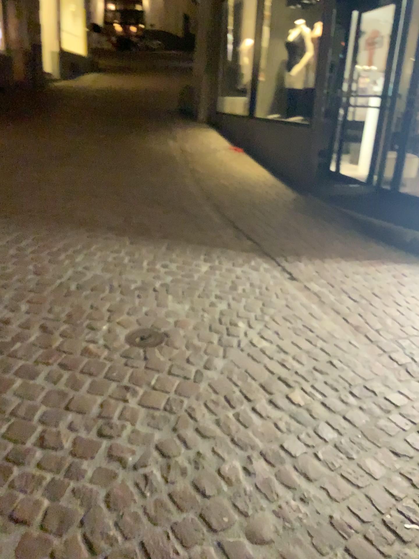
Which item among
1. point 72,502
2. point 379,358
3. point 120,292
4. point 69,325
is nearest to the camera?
point 72,502

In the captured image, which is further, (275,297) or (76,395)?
(275,297)

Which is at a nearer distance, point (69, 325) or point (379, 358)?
point (69, 325)

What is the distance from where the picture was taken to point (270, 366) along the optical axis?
227 cm

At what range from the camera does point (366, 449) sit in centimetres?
185

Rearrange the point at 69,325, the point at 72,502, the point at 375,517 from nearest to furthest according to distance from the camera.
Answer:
1. the point at 72,502
2. the point at 375,517
3. the point at 69,325

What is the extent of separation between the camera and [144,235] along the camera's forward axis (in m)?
3.63

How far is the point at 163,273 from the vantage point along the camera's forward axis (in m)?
3.06

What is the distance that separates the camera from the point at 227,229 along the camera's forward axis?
407 cm

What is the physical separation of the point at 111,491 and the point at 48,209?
2809mm

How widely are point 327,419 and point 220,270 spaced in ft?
4.85

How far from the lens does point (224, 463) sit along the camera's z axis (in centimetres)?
166

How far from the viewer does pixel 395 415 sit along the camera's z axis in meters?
2.07

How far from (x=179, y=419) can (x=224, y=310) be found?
98 cm

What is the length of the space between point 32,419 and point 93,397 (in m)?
0.24

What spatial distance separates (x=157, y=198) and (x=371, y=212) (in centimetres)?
214

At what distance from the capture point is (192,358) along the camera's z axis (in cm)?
222

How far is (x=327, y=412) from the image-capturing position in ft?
6.63

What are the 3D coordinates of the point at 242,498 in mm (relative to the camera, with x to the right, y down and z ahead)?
(110, 735, 1536)

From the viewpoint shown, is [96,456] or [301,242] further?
[301,242]

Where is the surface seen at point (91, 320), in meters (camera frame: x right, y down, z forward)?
(-0.59, 0.24, 2.38)

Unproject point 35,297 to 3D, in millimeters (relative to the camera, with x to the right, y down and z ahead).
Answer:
(-931, 126, 2514)

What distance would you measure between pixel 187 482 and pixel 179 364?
2.17 ft
